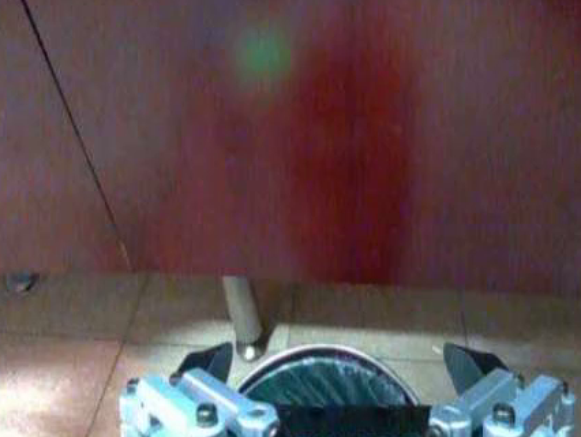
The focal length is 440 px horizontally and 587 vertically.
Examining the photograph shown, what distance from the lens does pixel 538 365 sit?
2.298 ft

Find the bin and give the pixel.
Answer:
[319,377]

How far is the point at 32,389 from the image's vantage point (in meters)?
0.805

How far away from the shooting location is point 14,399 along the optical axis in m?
0.797

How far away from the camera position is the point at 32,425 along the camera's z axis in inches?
30.16
